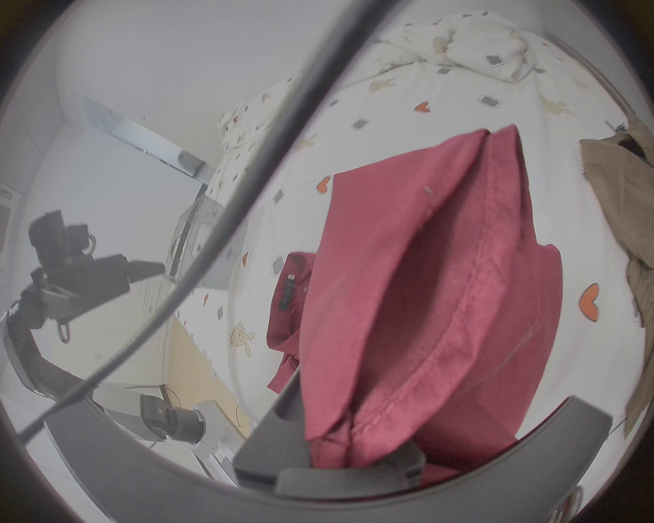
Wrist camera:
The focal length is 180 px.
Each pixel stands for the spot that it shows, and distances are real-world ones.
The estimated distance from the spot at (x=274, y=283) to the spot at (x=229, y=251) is 179 millimetres.
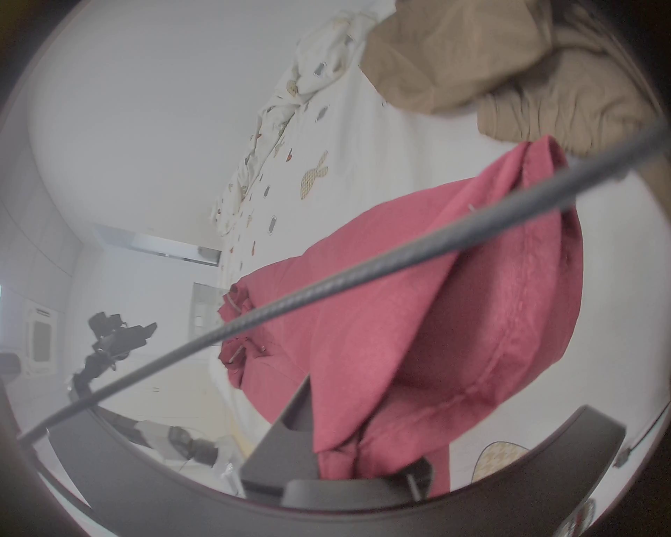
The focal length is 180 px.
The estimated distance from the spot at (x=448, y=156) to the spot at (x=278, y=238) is 238 millimetres.
